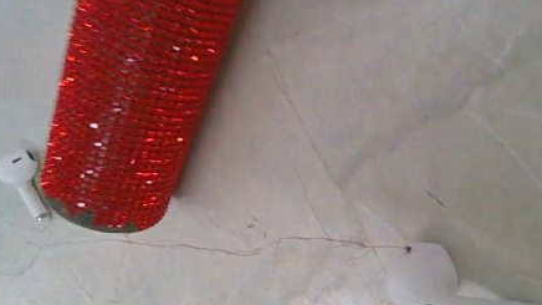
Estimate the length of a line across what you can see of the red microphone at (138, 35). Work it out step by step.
True size ≈ 3.9 cm
Opposite edges: (74, 13), (221, 65)
Size in pixels = √((221 - 74)² + (65 - 13)²) = 156 px
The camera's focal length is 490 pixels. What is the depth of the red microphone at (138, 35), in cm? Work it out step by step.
Depth = focal length × true size / size in pixels = 490 × 3.9 / 156 = 12.2 cm
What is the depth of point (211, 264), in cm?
15.8
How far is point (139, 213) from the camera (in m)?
0.14
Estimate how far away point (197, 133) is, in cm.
15.5
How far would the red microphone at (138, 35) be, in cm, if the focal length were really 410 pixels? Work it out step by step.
Depth = focal length × true size / size in pixels = 410 × 3.9 / 156 = 10.2 cm
